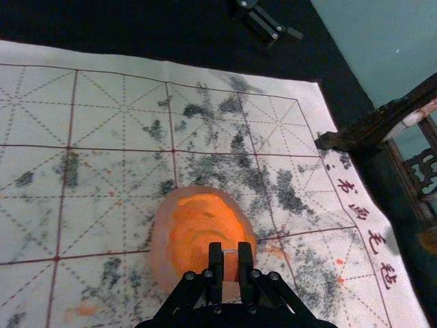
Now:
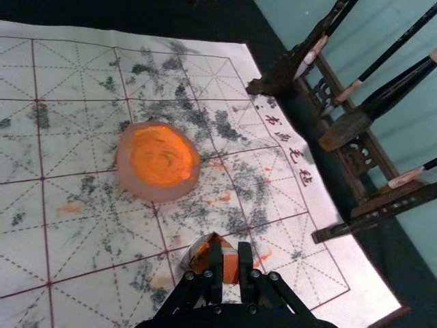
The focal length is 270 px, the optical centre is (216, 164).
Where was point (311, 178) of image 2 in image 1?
[395, 277]
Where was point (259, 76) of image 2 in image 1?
[333, 127]
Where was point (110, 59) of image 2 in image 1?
[160, 98]
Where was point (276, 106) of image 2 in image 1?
[350, 166]
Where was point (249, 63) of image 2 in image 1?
[320, 108]
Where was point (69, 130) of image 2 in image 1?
[99, 192]
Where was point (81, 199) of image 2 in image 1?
[99, 296]
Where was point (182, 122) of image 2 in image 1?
[237, 185]
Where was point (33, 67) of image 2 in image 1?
[71, 106]
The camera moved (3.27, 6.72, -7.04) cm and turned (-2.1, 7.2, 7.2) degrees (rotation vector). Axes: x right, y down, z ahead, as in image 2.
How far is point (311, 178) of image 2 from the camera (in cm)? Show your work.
Match in image 1: (395, 277)
Lens distortion: small
Without the rotation = (395, 277) rotated by (2.1, -7.2, -7.2) degrees = (359, 239)
Parallax in y = 239 − 178 = 61 px
Pixels from centre = 239 − 164 = 75 px
Depth = (focal length × move down − pixels from centre × move ahead) ÷ parallax = (270 × 6.72 − 75 × (-7.04)) ÷ 61 = (1814.4 − (-528)) ÷ 61 = 2342.4 ÷ 61 = 38.4 cm
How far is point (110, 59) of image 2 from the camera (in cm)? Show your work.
Match in image 1: (160, 98)
Lens distortion: small
Without the rotation = (160, 98) rotated by (2.1, -7.2, -7.2) degrees = (114, 95)
Parallax in y = 95 − 59 = 36 px
Pixels from centre = 95 − 164 = -69 px
Depth = (focal length × move down − pixels from centre × move ahead) ÷ parallax = (270 × 6.72 − (-69) × (-7.04)) ÷ 36 = (1814.4 − 485.76) ÷ 36 = 1328.64 ÷ 36 = 36.9 cm
